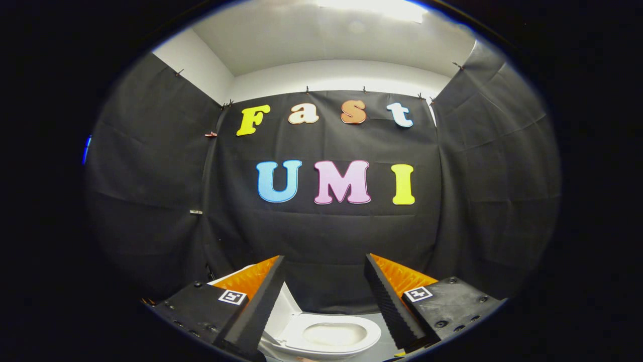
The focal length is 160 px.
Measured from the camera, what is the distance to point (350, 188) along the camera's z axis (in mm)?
1058

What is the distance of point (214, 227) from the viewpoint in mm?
1071

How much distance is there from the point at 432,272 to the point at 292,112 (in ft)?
6.078

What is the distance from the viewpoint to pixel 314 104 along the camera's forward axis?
131.0 cm

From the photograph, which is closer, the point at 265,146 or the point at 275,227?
the point at 275,227

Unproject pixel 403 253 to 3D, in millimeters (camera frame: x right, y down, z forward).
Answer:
(502, 492, 920)

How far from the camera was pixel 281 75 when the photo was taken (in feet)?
5.648

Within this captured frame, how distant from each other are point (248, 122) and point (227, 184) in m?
0.699

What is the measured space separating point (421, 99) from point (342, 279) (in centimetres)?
197.2

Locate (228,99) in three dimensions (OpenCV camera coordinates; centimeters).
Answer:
(-138.0, -142.1, 169.6)

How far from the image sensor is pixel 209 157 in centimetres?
121.5

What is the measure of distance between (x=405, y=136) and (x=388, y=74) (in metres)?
1.286

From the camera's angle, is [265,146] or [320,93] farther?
[320,93]

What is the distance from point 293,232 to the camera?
1010 mm

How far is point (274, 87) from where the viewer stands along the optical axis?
1.631m

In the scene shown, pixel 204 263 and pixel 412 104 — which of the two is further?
pixel 412 104

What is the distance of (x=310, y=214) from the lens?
1.027 metres

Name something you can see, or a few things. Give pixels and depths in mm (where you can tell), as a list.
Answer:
- seat ring (373, 334)
- booth wall (327, 241): 982 mm
- toilet lid (284, 306)
